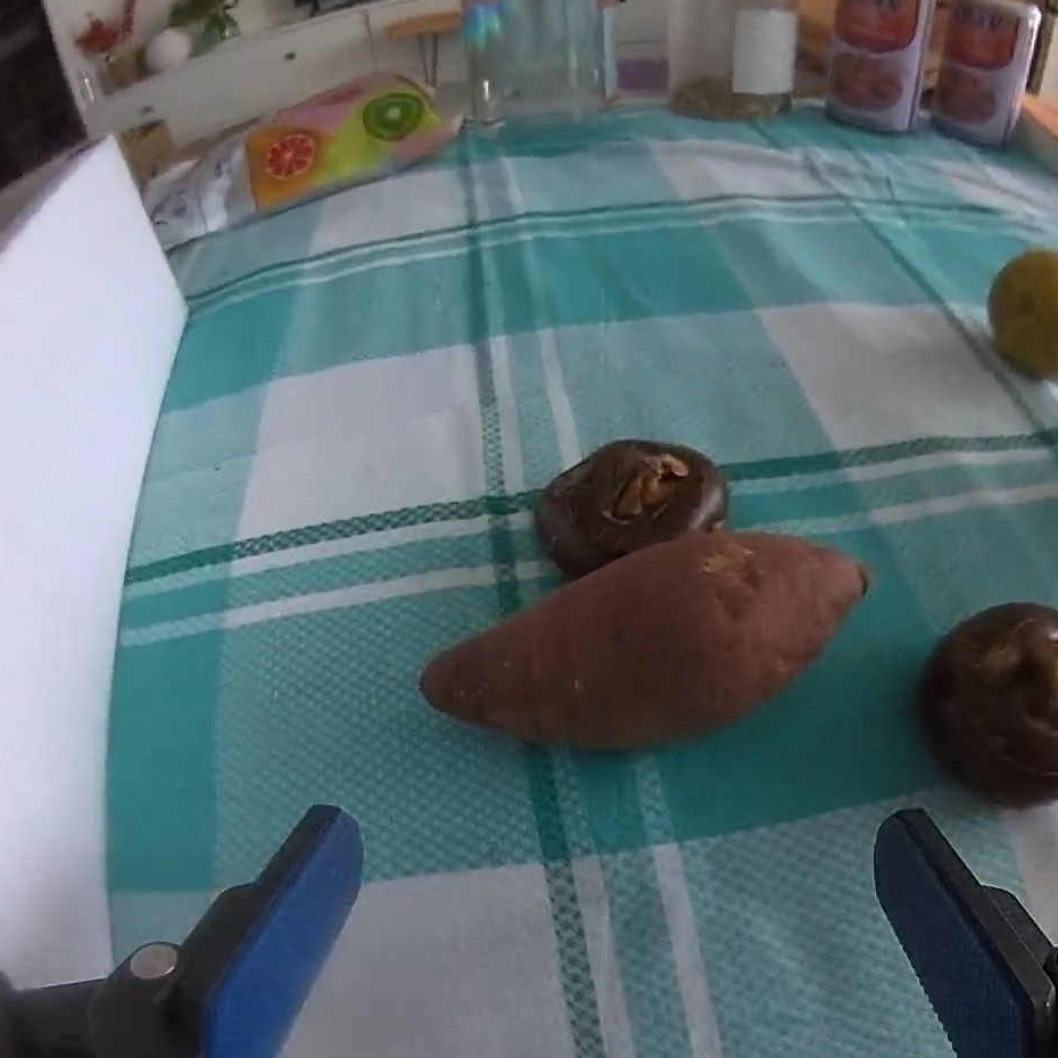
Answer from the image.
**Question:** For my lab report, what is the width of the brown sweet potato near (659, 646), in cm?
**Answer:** 3.7 cm

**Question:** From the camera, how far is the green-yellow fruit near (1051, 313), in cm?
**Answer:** 19.1 cm

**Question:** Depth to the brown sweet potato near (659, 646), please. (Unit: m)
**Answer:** 0.126 m

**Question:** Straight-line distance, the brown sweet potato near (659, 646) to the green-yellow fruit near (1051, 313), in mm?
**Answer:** 191 mm

